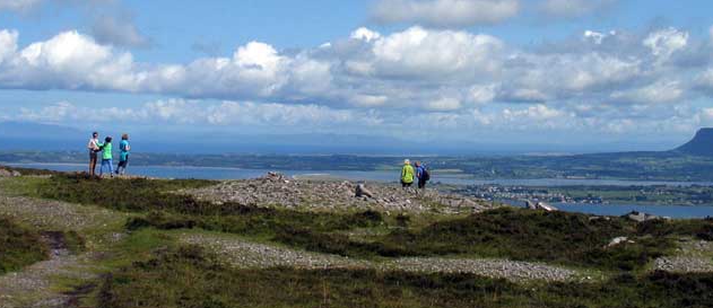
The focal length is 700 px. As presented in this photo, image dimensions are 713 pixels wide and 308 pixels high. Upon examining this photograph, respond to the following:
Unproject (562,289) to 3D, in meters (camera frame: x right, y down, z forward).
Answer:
(7.33, 4.84, 24.81)

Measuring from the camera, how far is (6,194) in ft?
131

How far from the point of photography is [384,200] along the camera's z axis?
45135 millimetres

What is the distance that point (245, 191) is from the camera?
45.7m

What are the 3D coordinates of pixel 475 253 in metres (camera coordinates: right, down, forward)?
(5.35, 4.50, 31.42)

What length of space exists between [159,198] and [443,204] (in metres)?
18.4

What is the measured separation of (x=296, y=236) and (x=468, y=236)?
9117 millimetres

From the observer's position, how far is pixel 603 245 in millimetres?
34674

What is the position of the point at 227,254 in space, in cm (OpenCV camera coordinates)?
(-509, 398, 2741)

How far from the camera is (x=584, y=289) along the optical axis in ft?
82.2

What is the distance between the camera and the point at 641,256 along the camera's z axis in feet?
101

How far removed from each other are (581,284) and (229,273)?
1287cm

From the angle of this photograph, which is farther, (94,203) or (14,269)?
(94,203)

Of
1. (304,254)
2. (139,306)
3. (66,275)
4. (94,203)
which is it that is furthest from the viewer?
(94,203)

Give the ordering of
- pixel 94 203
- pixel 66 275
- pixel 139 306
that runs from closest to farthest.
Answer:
pixel 139 306, pixel 66 275, pixel 94 203

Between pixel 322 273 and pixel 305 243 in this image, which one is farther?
pixel 305 243

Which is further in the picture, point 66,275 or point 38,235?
point 38,235

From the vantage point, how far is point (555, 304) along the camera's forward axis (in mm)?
22724

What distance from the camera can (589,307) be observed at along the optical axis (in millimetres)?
22419

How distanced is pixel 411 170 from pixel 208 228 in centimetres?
2095

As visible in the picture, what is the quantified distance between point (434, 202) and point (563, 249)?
45.8 feet

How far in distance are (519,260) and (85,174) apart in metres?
33.2

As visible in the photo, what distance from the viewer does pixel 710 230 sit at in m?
36.5
